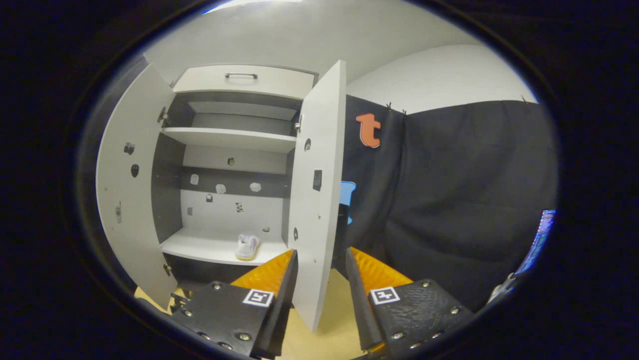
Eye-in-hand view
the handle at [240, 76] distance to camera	0.381m
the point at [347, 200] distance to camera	0.981m
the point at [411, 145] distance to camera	1.109m
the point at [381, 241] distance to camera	1.125m
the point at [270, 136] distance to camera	0.480m
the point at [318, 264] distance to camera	0.259m
